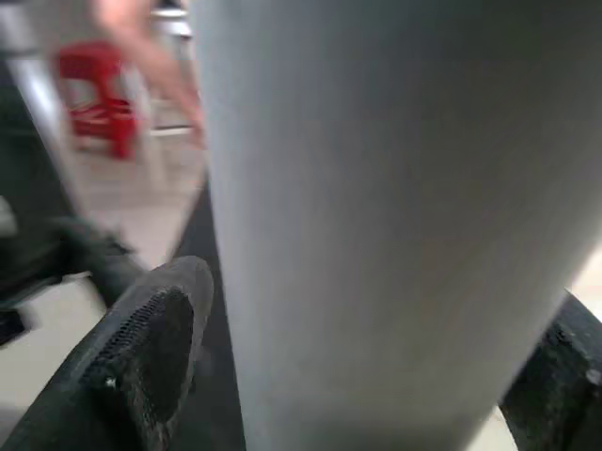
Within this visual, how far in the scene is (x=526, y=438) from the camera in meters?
0.07

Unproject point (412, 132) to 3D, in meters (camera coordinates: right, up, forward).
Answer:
(0.011, 0.008, 0.038)

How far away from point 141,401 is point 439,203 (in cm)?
5.7

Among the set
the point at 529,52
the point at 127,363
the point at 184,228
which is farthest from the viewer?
the point at 184,228

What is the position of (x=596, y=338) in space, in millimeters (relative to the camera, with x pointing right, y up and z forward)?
(47, -19, 61)

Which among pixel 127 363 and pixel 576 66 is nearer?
pixel 576 66

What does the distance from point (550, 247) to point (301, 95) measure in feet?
0.12

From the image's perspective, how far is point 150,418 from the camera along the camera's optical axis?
6.4 cm

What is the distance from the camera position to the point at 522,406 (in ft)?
0.22

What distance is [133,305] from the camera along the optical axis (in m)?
0.07

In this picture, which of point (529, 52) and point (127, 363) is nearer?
point (529, 52)

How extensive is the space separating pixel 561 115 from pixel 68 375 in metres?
0.07

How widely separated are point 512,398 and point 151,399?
0.209 feet

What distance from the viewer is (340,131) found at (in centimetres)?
3.8

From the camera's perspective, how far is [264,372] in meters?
0.06

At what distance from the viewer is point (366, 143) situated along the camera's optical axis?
39 millimetres

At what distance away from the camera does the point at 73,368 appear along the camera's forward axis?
2.39 inches
